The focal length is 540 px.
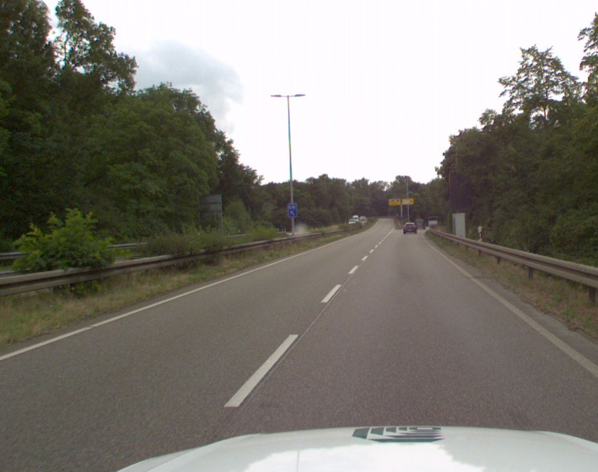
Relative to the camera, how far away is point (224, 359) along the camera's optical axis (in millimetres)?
6299

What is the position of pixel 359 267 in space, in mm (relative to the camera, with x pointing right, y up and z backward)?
(2150, -1061, -18316)

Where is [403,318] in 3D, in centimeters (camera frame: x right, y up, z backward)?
(166, -127, -828)

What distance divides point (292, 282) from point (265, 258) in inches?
359

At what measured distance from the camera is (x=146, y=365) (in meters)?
6.35

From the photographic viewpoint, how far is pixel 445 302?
9917 millimetres

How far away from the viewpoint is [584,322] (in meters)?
6.83

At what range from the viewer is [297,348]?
21.7 ft

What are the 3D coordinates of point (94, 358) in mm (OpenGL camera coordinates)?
(-2267, -1384, -6747)

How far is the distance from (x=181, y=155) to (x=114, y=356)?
4480 centimetres

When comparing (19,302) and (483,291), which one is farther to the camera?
(483,291)

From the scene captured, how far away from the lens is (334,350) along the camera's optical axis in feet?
21.2

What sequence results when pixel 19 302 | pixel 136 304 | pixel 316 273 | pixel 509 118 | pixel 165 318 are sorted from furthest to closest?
pixel 509 118, pixel 316 273, pixel 136 304, pixel 19 302, pixel 165 318

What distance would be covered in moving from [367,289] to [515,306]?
3.82 meters

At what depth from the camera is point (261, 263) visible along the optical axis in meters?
21.5

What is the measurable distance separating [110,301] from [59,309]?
0.99m

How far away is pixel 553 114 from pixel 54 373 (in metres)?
40.8

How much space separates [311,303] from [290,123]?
2861cm

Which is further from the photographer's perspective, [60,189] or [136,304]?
[60,189]

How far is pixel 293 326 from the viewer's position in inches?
317

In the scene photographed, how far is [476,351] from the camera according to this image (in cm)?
599

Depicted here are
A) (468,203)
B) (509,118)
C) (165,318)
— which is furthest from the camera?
(468,203)
